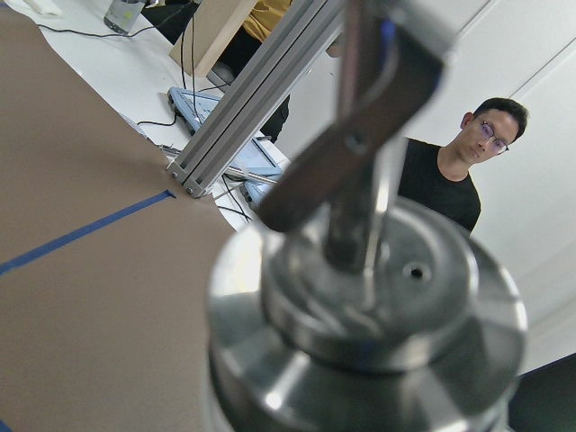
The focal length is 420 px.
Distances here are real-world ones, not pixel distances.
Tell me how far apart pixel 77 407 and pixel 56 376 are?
0.030 metres

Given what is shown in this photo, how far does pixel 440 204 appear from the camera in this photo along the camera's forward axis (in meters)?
1.583

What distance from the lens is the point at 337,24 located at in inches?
19.60

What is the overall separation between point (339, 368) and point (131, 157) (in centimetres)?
54.6

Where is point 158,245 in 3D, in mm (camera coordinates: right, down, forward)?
(-159, 37, 507)

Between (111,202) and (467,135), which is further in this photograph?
(467,135)

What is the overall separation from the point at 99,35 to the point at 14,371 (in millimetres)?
933

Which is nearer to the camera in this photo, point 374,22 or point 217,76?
point 374,22

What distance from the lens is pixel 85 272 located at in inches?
16.19

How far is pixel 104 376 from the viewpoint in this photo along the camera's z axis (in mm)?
355

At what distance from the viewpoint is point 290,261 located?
0.126 metres

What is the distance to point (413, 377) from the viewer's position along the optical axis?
10.7 cm

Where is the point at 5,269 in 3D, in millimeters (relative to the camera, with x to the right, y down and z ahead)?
(-246, 48, 360)

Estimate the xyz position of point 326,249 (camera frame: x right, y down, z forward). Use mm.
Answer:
(11, 10, 124)

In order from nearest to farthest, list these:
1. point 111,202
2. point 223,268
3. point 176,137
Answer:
point 223,268
point 111,202
point 176,137

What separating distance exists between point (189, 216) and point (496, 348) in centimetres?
51.4

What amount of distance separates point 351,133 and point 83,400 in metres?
0.338

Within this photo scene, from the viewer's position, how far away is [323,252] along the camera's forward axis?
0.413 ft

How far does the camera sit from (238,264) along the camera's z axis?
132 mm

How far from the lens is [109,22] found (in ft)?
3.581

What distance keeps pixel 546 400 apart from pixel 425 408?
2.448 feet

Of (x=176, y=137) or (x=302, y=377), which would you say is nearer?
(x=302, y=377)

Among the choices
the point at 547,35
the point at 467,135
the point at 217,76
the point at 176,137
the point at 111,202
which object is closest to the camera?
the point at 111,202
